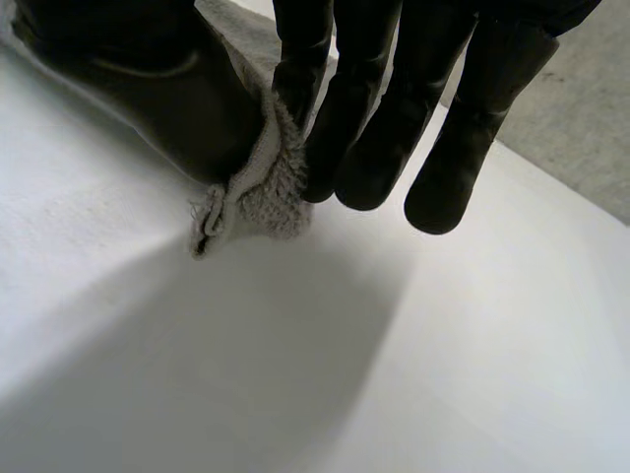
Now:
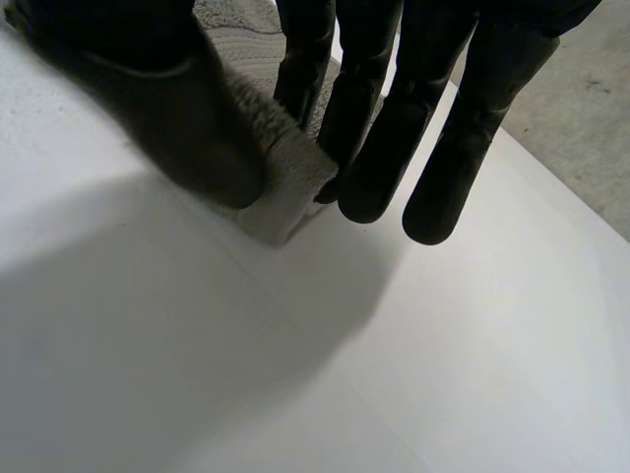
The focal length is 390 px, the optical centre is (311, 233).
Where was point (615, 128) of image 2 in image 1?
[575, 111]
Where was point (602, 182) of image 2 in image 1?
[573, 161]
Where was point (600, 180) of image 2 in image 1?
[571, 160]
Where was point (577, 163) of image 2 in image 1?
[547, 147]
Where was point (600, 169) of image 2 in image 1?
[569, 150]
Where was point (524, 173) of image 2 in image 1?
[502, 166]
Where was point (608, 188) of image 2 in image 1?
[579, 166]
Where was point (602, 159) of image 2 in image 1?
[569, 140]
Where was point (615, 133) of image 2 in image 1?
[576, 116]
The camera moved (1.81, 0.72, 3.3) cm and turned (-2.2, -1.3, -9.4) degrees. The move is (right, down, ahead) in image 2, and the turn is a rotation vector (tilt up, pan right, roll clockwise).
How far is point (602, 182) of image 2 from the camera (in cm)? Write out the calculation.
Same point in image 1: (573, 161)
Lens distortion: small
Without the rotation = (573, 161) rotated by (2.2, 1.3, 9.4) degrees = (597, 190)
Shift in y = 190 − 182 = 8 px, too small to triangulate
Depth by eye ≈ 52.0 cm
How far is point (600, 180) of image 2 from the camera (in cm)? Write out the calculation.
Same point in image 1: (571, 160)
Lens distortion: small
Without the rotation = (571, 160) rotated by (2.2, 1.3, 9.4) degrees = (595, 188)
Shift in y = 188 − 180 = 8 px, too small to triangulate
Depth by eye ≈ 52.0 cm
